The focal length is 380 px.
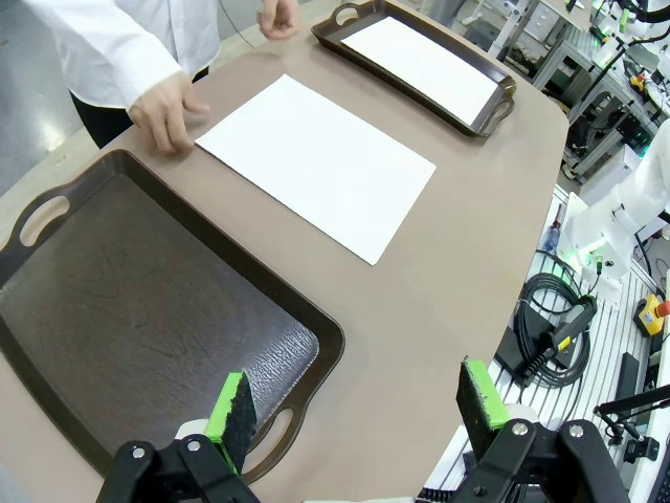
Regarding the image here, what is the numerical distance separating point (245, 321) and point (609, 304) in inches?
32.53

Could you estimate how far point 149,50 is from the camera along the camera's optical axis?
38.6cm

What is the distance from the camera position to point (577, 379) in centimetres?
61.6

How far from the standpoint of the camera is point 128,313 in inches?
14.62

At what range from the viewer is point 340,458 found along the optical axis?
0.364 metres

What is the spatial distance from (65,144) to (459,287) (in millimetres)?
1733

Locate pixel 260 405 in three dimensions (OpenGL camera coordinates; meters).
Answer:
(-0.075, -0.153, -0.366)

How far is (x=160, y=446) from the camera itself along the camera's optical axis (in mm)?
321

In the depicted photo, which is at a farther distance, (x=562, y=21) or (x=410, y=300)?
(x=562, y=21)

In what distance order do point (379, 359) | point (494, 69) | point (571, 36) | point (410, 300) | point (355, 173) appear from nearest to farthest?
point (379, 359)
point (410, 300)
point (355, 173)
point (494, 69)
point (571, 36)

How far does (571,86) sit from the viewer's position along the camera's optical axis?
1923 mm

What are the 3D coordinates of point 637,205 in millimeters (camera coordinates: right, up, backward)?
(627, 103, -596)

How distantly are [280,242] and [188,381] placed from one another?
195 mm

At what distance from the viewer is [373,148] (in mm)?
556

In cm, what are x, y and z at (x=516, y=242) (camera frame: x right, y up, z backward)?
(28.9, 2.1, -54.7)

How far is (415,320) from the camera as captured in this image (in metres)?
0.453

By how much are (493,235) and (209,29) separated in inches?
24.81

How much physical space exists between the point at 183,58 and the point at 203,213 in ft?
1.158

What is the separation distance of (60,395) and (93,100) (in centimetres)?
51.3

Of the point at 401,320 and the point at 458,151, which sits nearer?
the point at 401,320

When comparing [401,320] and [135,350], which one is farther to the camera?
[401,320]

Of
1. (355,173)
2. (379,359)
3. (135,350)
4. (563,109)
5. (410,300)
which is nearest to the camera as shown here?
(135,350)

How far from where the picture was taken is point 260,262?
407mm
